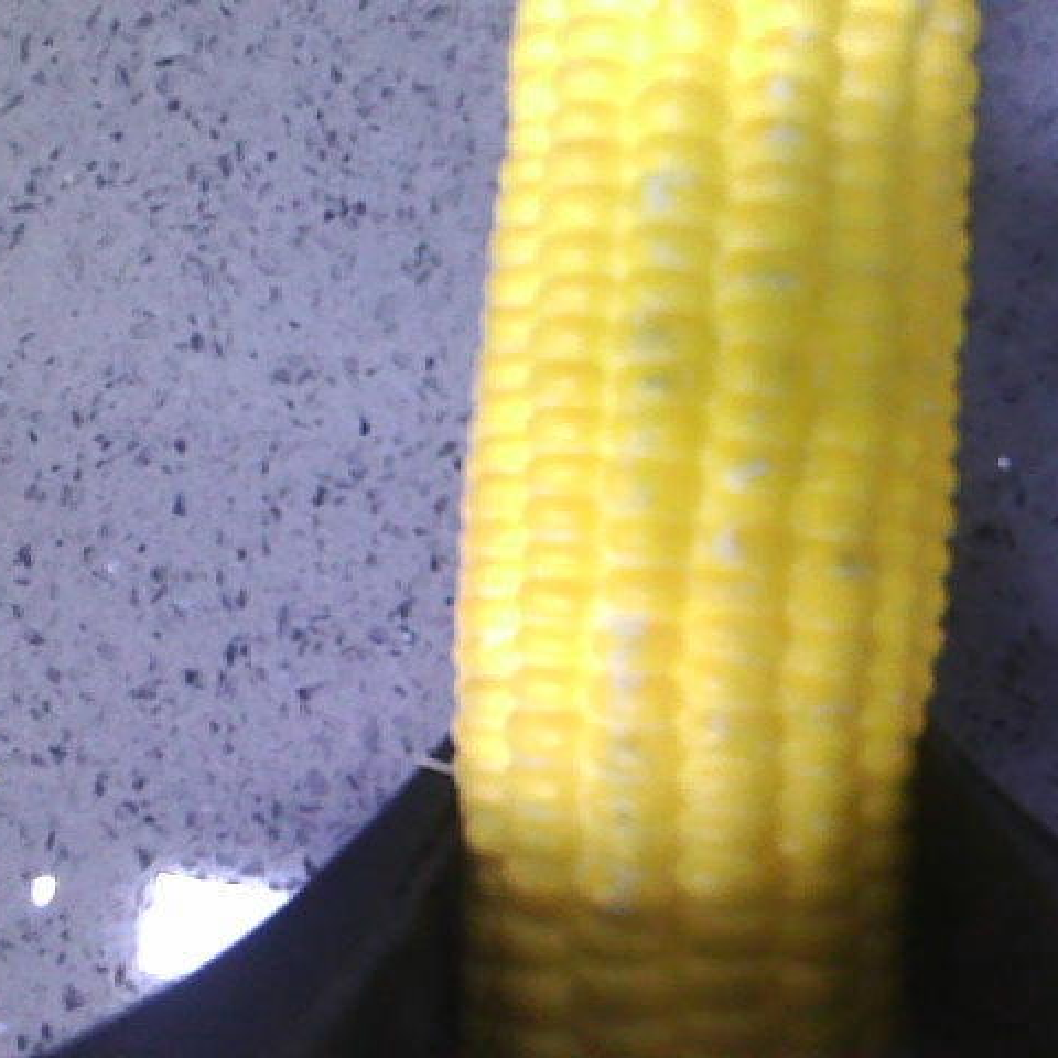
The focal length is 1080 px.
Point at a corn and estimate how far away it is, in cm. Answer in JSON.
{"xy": [713, 430], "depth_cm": 8.7}
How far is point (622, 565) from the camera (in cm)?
8.6
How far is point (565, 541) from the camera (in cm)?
8.8
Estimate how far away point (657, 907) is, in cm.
8.6
